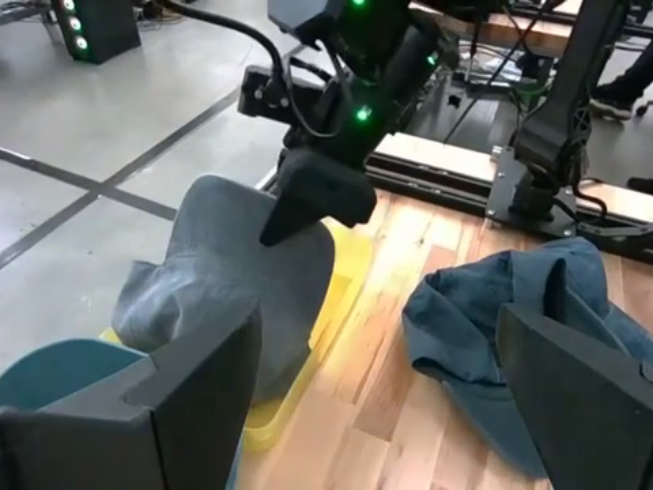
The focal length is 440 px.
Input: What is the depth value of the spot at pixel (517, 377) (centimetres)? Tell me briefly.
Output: The range from the camera to the spot at pixel (517, 377) is 9 centimetres.
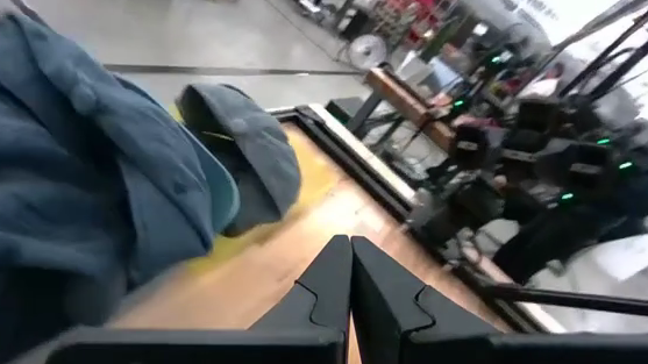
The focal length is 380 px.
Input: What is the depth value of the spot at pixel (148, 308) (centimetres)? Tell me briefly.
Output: The range from the camera to the spot at pixel (148, 308) is 33 centimetres.
